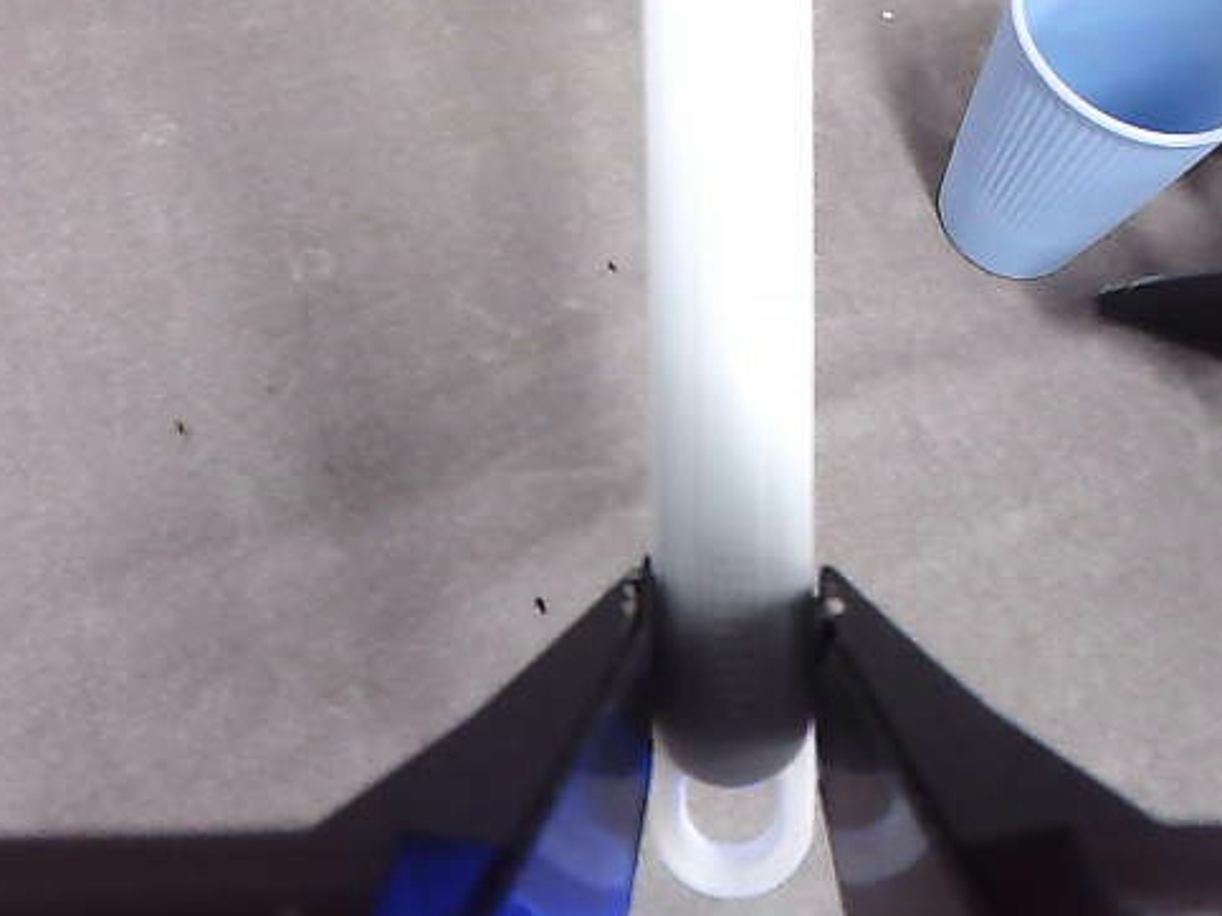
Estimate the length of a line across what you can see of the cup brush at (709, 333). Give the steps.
Real span ≈ 1.7 cm
Edge pixels: (649, 334), (813, 333)
Apparent span = sqrt((813 - 649)^2 + (334 - 333)^2) = 164 px
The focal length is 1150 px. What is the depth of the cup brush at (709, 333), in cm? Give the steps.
Distance = focal length * real span / apparent span = 1150 * 1.7 / 164 = 11.9 cm
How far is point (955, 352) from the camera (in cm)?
41.4
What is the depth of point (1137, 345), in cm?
42.8
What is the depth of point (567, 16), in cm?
44.8
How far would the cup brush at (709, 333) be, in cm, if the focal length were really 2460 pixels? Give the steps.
Distance = focal length * real span / apparent span = 2460 * 1.7 / 164 = 25.5 cm
